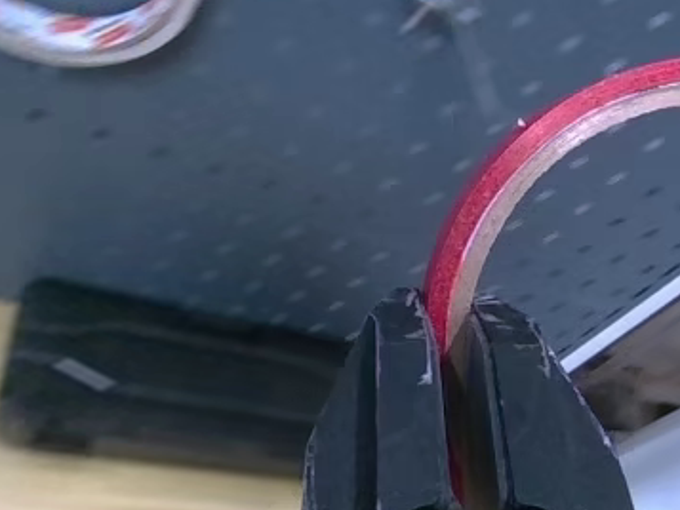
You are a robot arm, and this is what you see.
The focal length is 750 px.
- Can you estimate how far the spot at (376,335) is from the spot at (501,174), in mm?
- about 37 mm
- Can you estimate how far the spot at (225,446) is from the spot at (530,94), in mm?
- about 222 mm
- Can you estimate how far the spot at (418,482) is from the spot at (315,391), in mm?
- about 340 mm
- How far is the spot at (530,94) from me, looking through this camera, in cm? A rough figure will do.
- about 31 cm
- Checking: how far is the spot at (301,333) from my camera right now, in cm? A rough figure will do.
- about 43 cm
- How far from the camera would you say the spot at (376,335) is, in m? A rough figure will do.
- about 0.11 m
